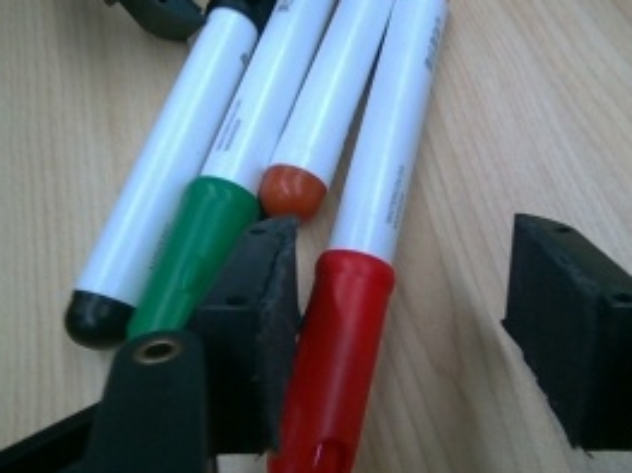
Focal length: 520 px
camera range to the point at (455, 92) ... 14 cm.
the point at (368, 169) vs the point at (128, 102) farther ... The point at (128, 102).
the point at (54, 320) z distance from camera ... 12 cm.
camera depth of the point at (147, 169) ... 12 cm.
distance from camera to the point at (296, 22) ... 14 cm.
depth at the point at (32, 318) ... 13 cm.
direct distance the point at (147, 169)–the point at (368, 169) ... 5 cm.
